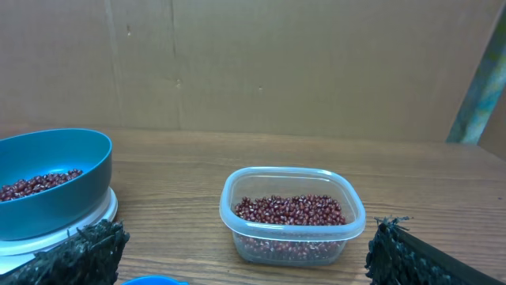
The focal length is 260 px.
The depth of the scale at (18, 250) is 26 cm.
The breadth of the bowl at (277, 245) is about 15 cm.
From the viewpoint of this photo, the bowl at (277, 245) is 26 cm away.
